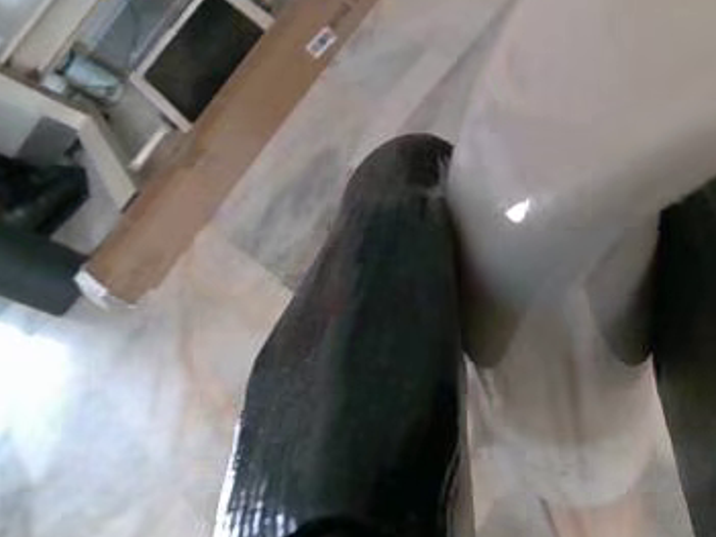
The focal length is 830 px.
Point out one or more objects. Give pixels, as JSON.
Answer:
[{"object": "long dustpan handle", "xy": [625, 117]}]

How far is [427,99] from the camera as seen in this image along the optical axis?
112.3 cm

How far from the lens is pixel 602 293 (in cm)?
7.1

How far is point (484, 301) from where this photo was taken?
74 mm

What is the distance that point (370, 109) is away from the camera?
1.196 metres

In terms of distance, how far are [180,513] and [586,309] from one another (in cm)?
115.2

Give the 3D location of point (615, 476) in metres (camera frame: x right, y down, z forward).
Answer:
(0.034, 0.028, 0.110)

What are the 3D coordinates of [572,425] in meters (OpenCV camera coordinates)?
(0.024, 0.018, 0.093)

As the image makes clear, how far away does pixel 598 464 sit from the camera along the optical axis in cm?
10.4

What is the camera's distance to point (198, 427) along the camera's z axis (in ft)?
3.905

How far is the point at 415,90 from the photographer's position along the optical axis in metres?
1.144

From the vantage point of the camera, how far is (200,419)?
3.919 ft
